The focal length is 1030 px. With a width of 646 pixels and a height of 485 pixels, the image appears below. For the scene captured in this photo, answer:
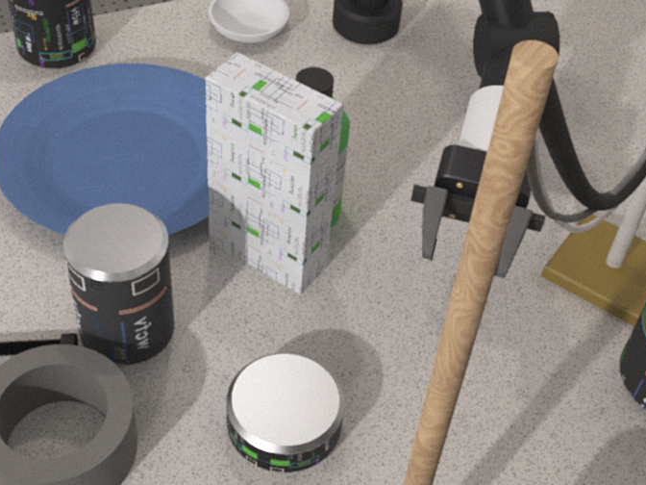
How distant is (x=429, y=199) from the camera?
2.554 feet

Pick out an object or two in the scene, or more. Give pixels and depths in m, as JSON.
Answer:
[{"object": "can", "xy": [285, 412], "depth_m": 0.730}, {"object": "bolt", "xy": [22, 345], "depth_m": 0.779}]

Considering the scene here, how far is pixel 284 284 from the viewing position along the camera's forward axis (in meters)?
0.850

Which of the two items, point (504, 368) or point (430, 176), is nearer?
point (504, 368)

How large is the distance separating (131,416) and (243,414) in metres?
0.079

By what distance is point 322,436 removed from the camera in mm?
721

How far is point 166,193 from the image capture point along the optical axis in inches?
35.69

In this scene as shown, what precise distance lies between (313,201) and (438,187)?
0.097 metres

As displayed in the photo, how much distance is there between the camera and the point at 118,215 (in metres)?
0.743

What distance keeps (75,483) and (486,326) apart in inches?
13.70

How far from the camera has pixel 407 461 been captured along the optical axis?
751mm

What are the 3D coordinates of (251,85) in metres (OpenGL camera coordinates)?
(-0.051, 0.113, -0.740)

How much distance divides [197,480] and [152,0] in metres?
1.731

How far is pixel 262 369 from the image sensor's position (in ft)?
2.472

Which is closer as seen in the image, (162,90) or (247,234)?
(247,234)

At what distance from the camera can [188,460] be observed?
0.739 metres

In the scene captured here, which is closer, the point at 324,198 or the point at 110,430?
the point at 110,430

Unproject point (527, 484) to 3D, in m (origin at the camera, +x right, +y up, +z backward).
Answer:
(0.147, -0.174, -0.745)
